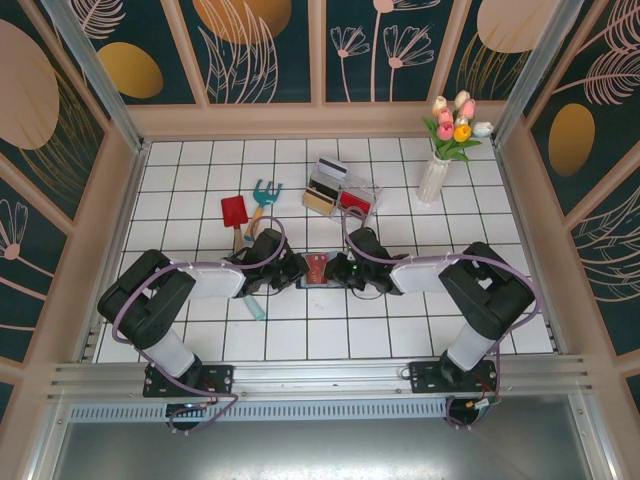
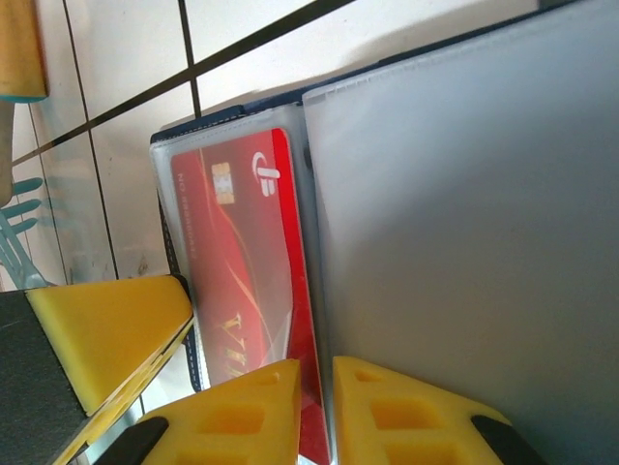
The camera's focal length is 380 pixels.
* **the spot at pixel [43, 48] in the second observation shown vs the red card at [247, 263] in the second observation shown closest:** red card at [247, 263] in the second observation shown
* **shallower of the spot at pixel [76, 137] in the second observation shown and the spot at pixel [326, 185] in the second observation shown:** spot at pixel [326, 185] in the second observation shown
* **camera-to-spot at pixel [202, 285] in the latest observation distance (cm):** 11.9
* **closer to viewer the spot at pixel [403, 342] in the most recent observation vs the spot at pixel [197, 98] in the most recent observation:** spot at pixel [403, 342] in the most recent observation
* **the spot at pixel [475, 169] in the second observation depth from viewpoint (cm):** 5.8
